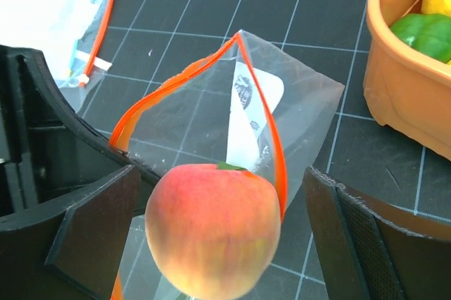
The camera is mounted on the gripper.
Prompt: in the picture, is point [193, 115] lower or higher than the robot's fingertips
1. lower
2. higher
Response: 2

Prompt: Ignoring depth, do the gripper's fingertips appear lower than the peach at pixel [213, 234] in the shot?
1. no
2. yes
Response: 1

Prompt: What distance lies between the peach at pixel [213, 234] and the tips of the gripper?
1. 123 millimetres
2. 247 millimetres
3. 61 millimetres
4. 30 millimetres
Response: 4

